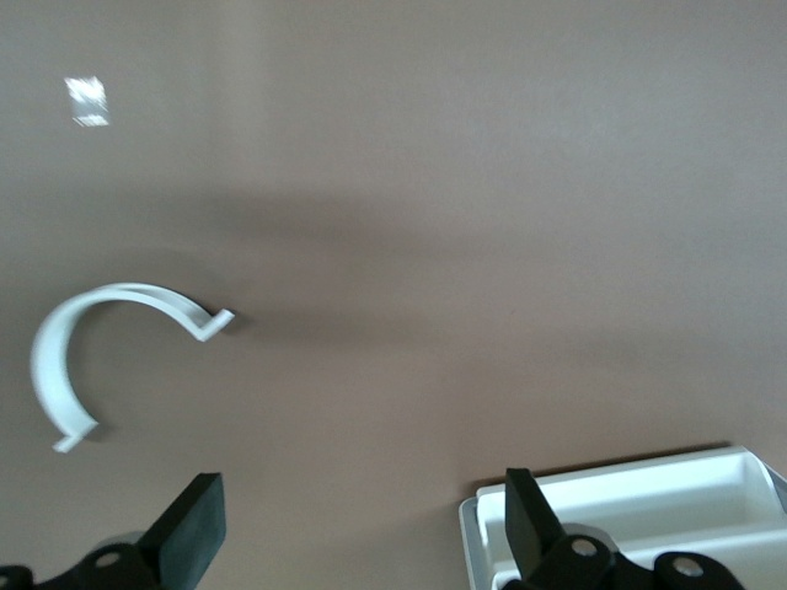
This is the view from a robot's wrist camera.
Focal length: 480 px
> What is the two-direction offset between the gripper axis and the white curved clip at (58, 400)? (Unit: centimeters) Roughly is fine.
left by 29 centimeters, down by 5 centimeters
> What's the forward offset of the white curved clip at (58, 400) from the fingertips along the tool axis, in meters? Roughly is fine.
about 0.24 meters
